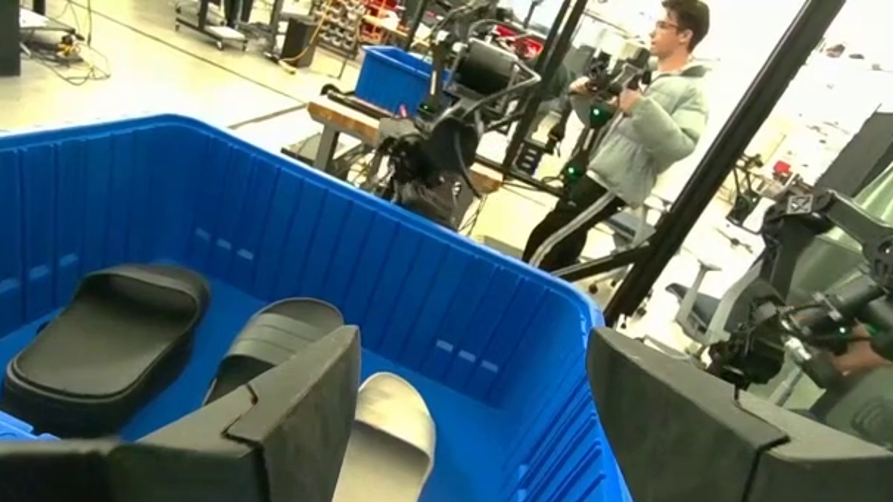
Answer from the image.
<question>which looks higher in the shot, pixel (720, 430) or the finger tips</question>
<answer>the finger tips</answer>
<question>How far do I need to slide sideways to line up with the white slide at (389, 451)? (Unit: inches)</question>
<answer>2.4 inches to the left</answer>
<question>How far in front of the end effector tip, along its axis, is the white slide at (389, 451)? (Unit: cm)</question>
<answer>28.8 centimeters</answer>
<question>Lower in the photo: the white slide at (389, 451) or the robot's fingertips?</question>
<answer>the white slide at (389, 451)</answer>
